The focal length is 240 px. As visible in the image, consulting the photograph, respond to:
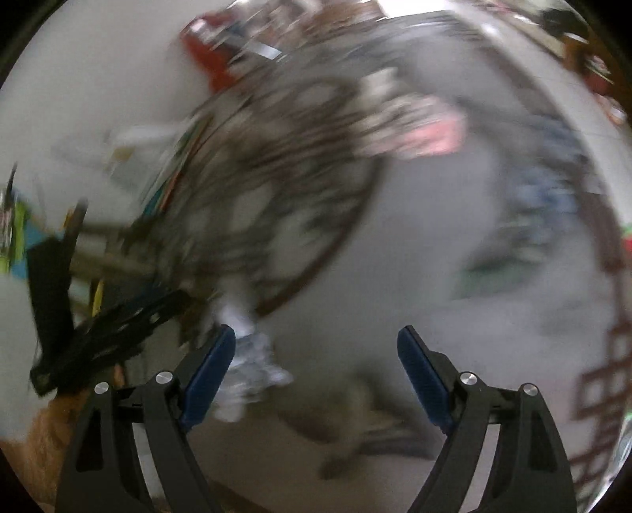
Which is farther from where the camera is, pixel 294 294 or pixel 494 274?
pixel 294 294

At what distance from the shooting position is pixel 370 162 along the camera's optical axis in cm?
21.8

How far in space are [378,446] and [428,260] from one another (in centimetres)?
14.6

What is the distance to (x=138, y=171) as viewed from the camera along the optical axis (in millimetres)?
424

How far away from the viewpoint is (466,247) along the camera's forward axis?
155 mm

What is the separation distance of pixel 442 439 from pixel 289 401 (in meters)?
0.128

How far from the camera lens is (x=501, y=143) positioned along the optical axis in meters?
0.156

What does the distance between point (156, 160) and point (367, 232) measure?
514mm

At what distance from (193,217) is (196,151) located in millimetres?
211

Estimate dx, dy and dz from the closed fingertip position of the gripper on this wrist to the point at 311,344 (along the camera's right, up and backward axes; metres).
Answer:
(-0.005, -0.028, -0.061)

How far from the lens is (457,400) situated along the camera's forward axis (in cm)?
6.3

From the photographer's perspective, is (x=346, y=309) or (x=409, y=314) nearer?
(x=409, y=314)

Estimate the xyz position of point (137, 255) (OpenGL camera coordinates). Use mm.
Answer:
(-408, 22, -443)

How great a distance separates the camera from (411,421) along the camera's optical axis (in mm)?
136

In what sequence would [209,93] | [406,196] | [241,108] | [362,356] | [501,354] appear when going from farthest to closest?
[209,93] → [241,108] → [406,196] → [362,356] → [501,354]

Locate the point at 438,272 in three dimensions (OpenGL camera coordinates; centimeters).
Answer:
(8.8, -0.5, -16.1)

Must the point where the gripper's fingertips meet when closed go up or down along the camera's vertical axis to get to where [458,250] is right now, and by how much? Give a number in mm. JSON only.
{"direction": "up", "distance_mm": 48}

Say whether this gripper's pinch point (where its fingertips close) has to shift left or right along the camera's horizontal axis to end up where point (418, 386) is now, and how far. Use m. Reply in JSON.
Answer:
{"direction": "right", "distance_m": 0.041}

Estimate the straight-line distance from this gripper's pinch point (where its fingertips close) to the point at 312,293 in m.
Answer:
0.077

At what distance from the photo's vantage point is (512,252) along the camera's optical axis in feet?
0.444

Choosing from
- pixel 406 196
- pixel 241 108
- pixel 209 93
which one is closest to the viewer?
pixel 406 196

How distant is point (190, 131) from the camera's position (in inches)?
17.89

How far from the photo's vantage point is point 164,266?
0.350 metres

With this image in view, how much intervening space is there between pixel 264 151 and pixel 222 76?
0.868m

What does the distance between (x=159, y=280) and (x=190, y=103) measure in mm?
795

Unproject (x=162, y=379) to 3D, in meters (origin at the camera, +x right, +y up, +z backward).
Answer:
(-0.054, -0.040, -0.066)

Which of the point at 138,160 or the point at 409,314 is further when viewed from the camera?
the point at 138,160
